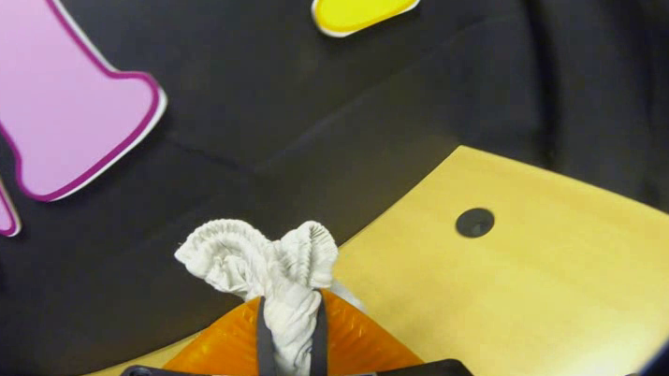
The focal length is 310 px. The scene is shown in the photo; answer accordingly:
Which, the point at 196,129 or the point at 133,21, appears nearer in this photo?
the point at 133,21

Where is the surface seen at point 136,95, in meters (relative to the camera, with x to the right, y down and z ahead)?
(-0.177, -0.093, 0.215)

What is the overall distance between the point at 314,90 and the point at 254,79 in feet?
0.26

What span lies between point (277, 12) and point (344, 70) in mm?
118

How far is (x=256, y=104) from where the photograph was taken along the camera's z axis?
0.30 meters

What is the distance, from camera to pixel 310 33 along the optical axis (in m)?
0.29

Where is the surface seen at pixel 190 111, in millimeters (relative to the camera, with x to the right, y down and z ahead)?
(-140, -84, 260)

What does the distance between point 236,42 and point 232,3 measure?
0.05 metres

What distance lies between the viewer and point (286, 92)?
0.31 m

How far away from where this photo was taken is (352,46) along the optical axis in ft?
1.08

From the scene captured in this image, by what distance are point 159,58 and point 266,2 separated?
0.13m

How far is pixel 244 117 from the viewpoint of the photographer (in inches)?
11.75

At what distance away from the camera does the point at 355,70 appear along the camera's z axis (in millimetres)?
349

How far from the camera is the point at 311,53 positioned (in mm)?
305

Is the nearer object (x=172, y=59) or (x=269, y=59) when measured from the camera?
(x=172, y=59)

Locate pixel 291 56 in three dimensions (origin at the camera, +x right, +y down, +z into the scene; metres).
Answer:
(-0.043, -0.161, 0.293)

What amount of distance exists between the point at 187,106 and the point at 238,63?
2.80 inches

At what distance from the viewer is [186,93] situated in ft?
0.81

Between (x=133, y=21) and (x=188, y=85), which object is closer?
(x=133, y=21)

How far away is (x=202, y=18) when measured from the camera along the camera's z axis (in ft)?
0.71

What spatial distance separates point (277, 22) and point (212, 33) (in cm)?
7.1
